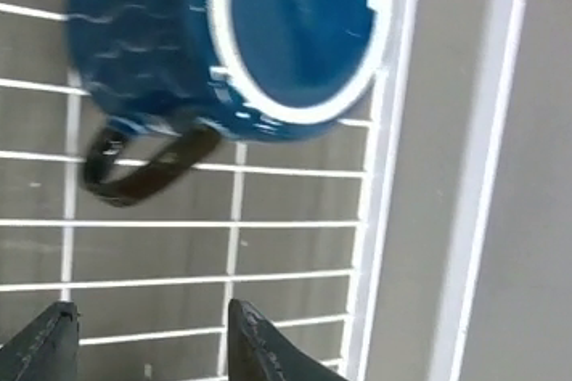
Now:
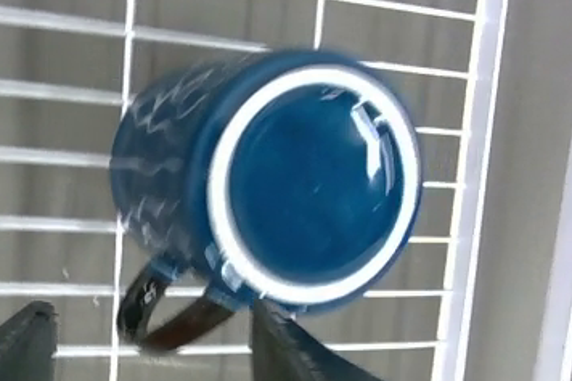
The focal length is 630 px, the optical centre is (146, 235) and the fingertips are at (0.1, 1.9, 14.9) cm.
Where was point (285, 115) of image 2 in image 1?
out of view
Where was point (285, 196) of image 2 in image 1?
[275, 17]
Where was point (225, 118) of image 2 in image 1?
out of view
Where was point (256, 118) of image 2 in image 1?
out of view
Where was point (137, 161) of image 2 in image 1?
[103, 2]
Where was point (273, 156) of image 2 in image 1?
out of view
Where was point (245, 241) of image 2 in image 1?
[244, 61]
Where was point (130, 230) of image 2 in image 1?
[91, 85]
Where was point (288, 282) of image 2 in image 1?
[281, 101]
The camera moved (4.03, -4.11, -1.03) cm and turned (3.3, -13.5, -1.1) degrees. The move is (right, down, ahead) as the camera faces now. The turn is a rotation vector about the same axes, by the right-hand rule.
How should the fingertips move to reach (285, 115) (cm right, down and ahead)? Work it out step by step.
Match in image 1: out of view, so can't triangulate
Estimated depth: about 18.2 cm
Right of the camera = (x - centre x) * depth / focal length = (285 - 146) * 18.2 / 630 = 4.0 cm
Down from the camera = (y - centre y) * depth / focal length = (115 - 235) * 18.2 / 630 = -3.5 cm
Offset = (right, down, depth) - fingertips = (4.0, -3.5, 18.2) - (0.1, 1.9, 14.9) = (3.9, -5.4, 3.3) cm
Would closing now pinch that exact spot? no
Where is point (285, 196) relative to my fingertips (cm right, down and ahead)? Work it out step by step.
Match in image 1: (275, 17)
Lens distortion: small
Without the rotation = (275, 17) rotated by (-3.3, 13.5, 1.1) degrees = (441, 45)
Shift in x = 441 - 285 = 156 px
Pixels from centre = 441 - 146 = 295 px
Depth = (focal length * move right - pixels from centre * move ahead) / shift = (630 * 4.03 - 295 * (-1.03)) / 156 = (2538.9 - (-303.85)) / 156 = 2842.75 / 156 = 18.2 cm
Right of the camera = (x - centre x) * depth / focal length = (285 - 146) * 18.2 / 630 = 4.0 cm
Down from the camera = (y - centre y) * depth / focal length = (196 - 235) * 18.2 / 630 = -1.1 cm
Offset = (right, down, depth) - fingertips = (4.0, -1.1, 18.2) - (0.1, 1.9, 14.9) = (3.9, -3.0, 3.3) cm
Would closing now pinch that exact spot? no
